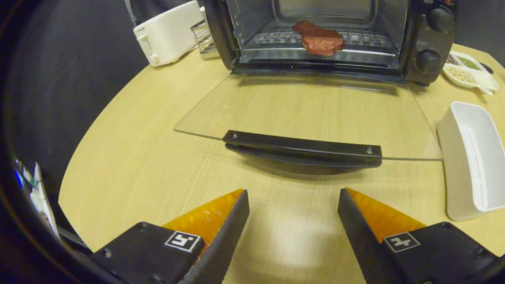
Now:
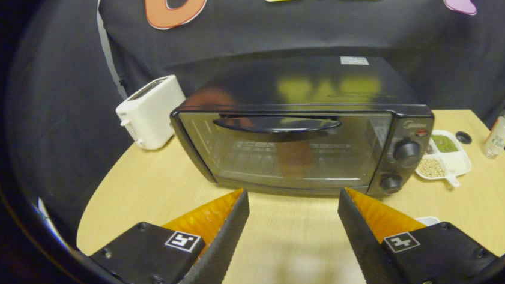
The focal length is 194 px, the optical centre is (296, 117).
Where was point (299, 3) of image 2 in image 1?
out of view
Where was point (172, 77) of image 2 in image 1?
[194, 1]
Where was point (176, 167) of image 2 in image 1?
[187, 77]
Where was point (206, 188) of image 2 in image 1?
[222, 84]
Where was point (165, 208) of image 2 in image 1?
[169, 111]
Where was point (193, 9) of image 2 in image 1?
out of view
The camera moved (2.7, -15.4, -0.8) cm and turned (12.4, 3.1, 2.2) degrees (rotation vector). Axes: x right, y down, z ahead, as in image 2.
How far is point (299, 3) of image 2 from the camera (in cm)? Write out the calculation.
In image 1: out of view, so can't triangulate
Depth by eye ≈ 47.1 cm
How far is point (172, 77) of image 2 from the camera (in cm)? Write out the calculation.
In image 1: (194, 1)
Lens distortion: too large to triangulate
Depth by eye ≈ 49.9 cm
